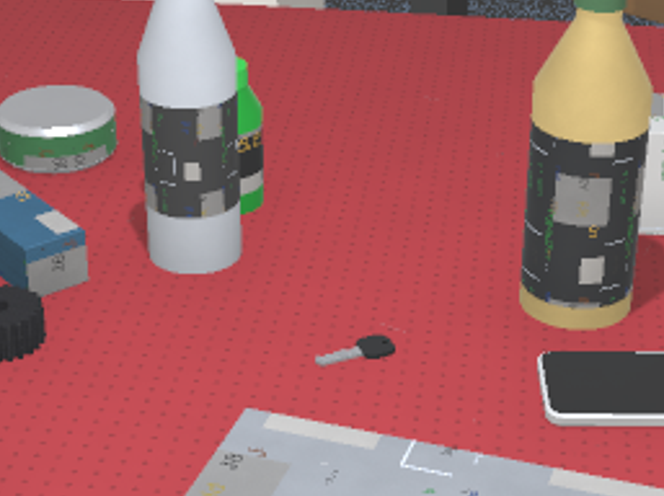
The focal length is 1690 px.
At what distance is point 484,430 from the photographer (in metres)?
0.93

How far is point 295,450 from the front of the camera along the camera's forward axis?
86.6cm

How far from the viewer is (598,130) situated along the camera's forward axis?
96.1 centimetres

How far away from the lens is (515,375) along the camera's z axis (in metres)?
0.98

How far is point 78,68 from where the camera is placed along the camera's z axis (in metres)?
1.38
